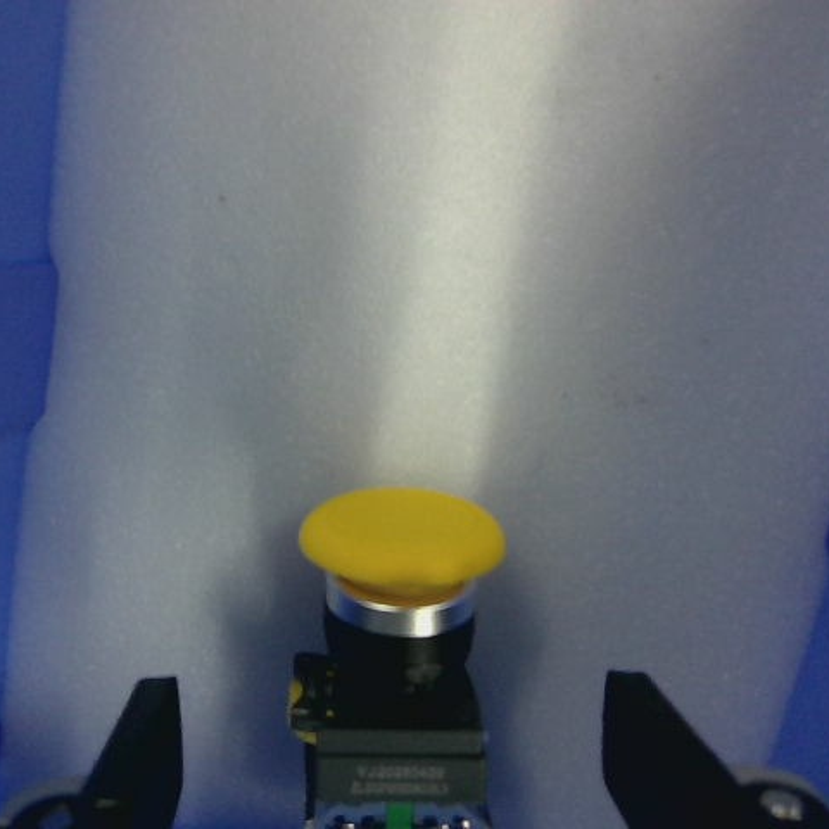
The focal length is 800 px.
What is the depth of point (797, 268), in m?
0.162
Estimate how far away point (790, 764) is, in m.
0.175
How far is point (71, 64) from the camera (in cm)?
15.8
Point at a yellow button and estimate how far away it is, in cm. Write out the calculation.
Position in the image: (408, 544)
Opposite edges: (299, 540), (503, 551)
Span in the image = sqrt((503 - 299)^2 + (551 - 540)^2) = 204 px
Actual span ≈ 3.9 cm
Distance from the camera = focal length * actual span / span in the image = 800 * 3.9 / 204 = 15.3 cm
